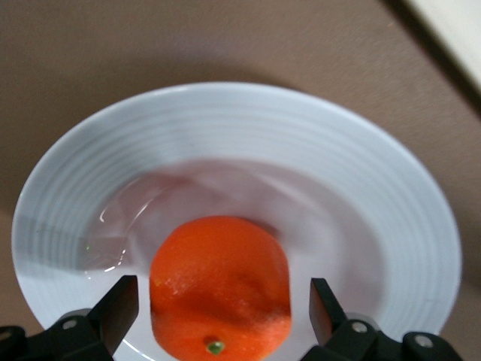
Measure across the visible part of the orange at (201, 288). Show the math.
Physical span ~ 6.2 cm
Opposite edges: (149, 288), (289, 288)
Apparent span = 289 - 149 = 140 px
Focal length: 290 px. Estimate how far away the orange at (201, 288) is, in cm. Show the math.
Depth = focal length * physical span / apparent span = 290 * 6.2 / 140 = 12.8 cm
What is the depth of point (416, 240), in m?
0.129
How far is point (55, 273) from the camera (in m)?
0.150
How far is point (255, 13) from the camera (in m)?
0.116
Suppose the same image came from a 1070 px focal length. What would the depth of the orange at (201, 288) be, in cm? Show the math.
Depth = focal length * physical span / apparent span = 1070 * 6.2 / 140 = 47.4 cm
